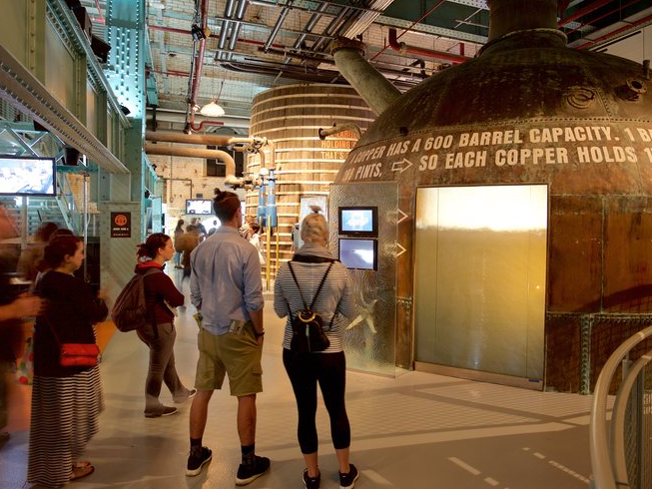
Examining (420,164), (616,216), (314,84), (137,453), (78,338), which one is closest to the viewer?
(78,338)

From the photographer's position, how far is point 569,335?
18.7 ft

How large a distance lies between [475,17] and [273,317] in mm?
8623

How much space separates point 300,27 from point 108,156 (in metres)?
7.67

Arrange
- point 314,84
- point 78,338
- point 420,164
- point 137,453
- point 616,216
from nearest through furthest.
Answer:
1. point 78,338
2. point 137,453
3. point 616,216
4. point 420,164
5. point 314,84

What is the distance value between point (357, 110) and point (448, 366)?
11.0 meters

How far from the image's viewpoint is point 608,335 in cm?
559

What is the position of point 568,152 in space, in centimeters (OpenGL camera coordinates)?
(276, 105, -577)

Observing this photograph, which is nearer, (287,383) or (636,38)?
(287,383)

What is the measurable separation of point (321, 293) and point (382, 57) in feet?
42.3

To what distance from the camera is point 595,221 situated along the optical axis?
18.2 feet

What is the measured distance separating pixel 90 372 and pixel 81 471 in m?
0.76

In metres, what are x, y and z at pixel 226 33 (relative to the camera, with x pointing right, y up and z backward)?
(-2.36, 5.08, -12.95)

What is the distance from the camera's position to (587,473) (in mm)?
3989

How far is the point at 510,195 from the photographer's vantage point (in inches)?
244

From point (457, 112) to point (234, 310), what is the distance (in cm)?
421

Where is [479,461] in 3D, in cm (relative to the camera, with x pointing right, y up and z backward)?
(125, -176, -423)

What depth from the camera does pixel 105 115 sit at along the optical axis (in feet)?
27.9

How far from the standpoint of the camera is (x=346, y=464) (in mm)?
3804

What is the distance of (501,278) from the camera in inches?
246

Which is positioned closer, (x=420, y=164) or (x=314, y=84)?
(x=420, y=164)

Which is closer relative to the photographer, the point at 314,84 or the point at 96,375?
the point at 96,375

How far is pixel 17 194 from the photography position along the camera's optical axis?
8.75m
